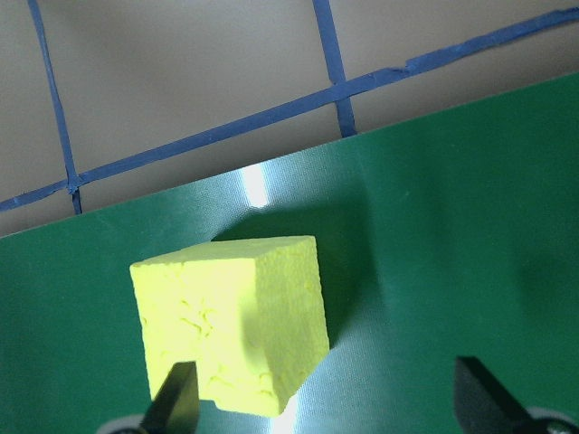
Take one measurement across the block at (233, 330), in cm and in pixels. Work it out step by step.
Actual span: about 8.3 cm
Endpoints: (144, 342), (325, 319)
Span in the image = sqrt((325 - 144)^2 + (342 - 319)^2) = 182 px
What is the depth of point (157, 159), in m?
0.322
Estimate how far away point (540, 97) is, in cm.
16.0
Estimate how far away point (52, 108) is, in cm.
36.2
